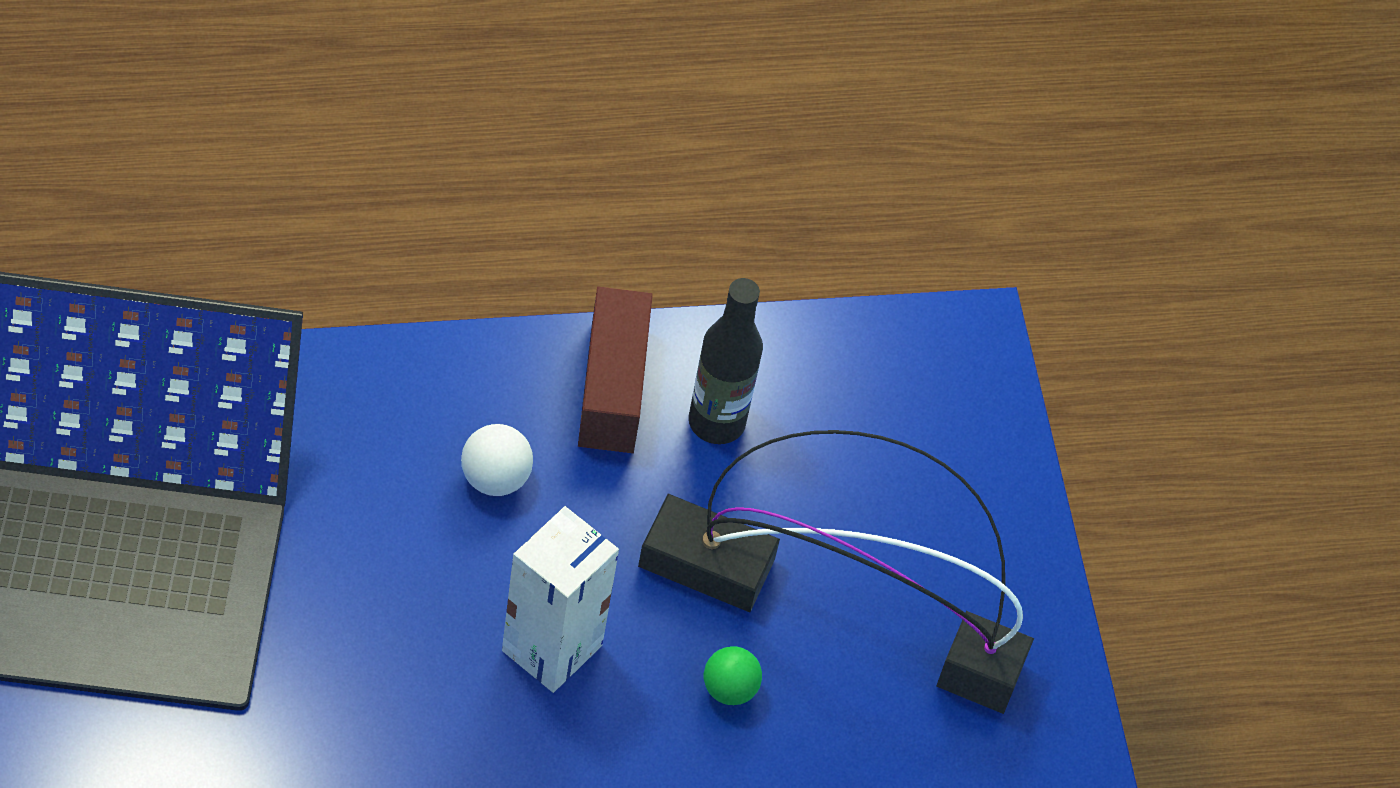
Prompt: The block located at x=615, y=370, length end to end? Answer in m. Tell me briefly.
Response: Best guess, 0.17 metres.

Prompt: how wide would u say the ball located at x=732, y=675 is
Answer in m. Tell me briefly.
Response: Somewhere near 0.05 metres.

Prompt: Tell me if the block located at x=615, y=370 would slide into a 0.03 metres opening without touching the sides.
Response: No.

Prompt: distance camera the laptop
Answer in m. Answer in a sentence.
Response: That's 3.18 metres.

